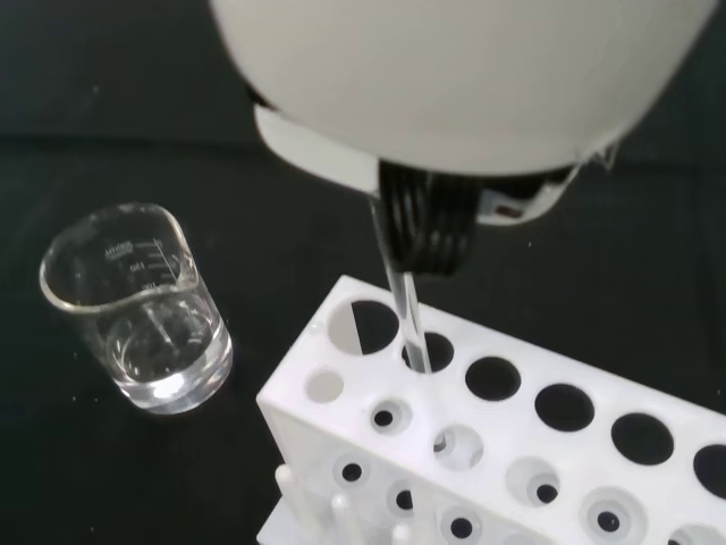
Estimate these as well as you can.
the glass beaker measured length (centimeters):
11.5
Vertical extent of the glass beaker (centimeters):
10.0
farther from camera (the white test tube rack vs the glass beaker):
glass beaker
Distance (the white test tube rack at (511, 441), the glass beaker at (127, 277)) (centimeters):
22.7
